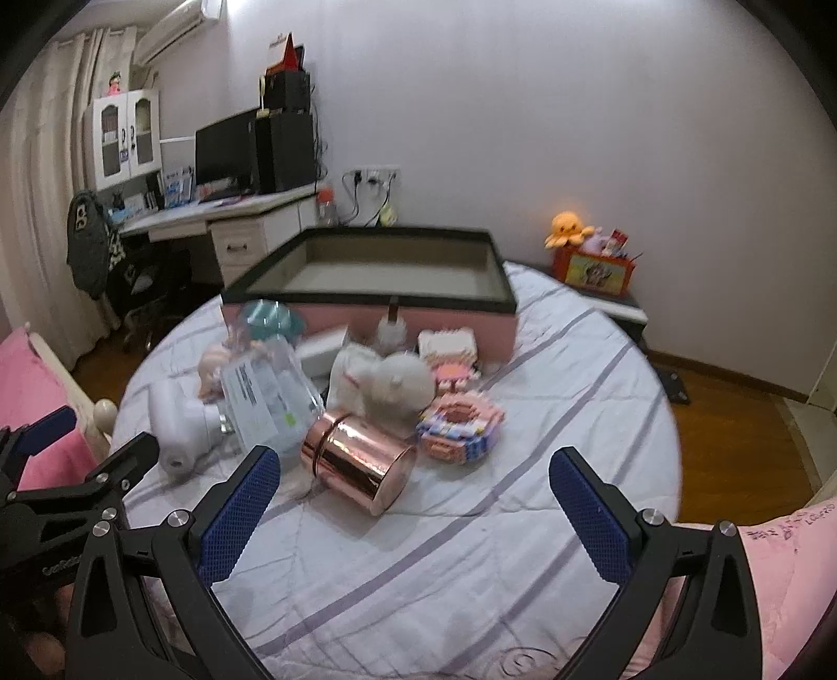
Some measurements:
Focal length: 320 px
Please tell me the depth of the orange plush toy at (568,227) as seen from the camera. 108.5 cm
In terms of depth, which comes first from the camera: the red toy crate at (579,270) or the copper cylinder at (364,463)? The copper cylinder
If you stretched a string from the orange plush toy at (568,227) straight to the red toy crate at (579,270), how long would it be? 17.5 cm
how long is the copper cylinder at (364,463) 6.1 cm
